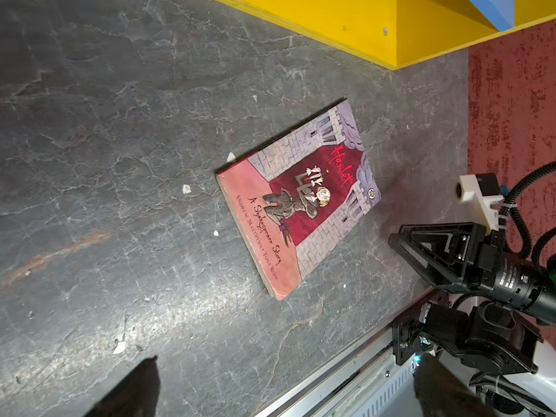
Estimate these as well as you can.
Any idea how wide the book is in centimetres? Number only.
13.2
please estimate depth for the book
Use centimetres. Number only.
30.7
